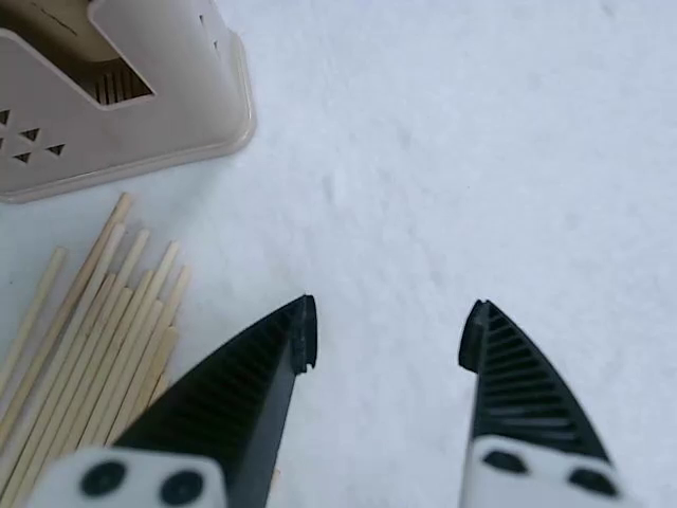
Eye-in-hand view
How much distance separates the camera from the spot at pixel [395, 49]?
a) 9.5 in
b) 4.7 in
a

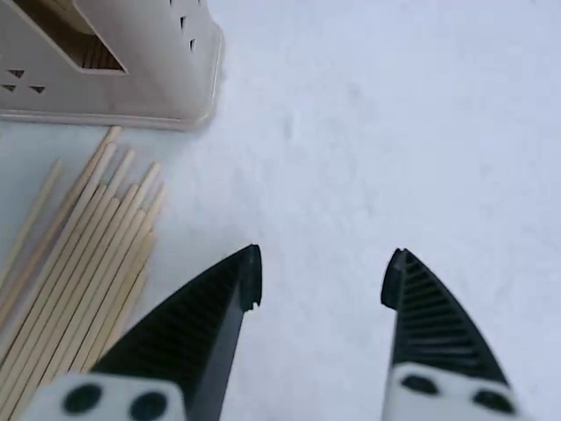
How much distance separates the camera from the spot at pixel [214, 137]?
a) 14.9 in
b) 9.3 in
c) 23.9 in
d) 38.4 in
b

